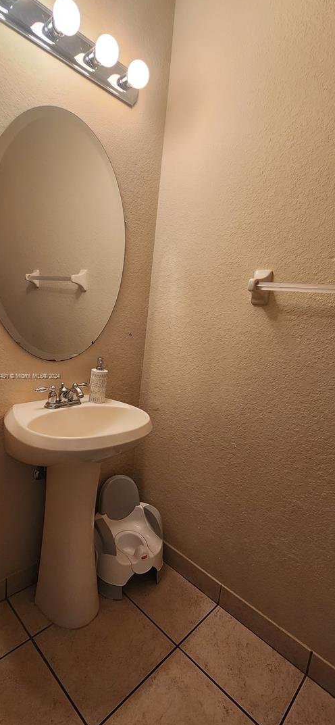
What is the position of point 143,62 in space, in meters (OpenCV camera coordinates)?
(-0.08, -0.99, 1.13)

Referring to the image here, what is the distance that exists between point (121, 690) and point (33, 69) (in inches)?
71.5

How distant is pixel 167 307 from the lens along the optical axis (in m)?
1.36

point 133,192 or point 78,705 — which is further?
point 133,192

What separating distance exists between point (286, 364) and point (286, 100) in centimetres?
77

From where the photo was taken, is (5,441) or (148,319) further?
(148,319)

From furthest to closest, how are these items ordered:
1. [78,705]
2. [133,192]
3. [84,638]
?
[133,192]
[84,638]
[78,705]

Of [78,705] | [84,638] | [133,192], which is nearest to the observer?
[78,705]

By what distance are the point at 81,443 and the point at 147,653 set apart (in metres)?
0.76

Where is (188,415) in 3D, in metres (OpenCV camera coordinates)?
(0.08, 0.22, 1.31)

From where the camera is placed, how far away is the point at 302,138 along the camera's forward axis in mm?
963

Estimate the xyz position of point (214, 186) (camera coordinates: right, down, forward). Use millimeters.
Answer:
(165, -616, 1181)

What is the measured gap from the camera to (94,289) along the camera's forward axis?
123 cm

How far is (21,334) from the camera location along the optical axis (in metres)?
1.07

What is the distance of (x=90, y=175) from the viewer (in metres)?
1.17

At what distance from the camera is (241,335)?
1.12m

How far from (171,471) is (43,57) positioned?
146 cm

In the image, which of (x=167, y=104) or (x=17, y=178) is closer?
(x=17, y=178)

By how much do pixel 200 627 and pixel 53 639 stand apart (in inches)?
19.8

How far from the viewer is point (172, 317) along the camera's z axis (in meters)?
1.34

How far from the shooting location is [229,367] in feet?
3.81

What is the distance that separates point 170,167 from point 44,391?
99 cm

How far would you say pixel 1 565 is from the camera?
3.74 ft
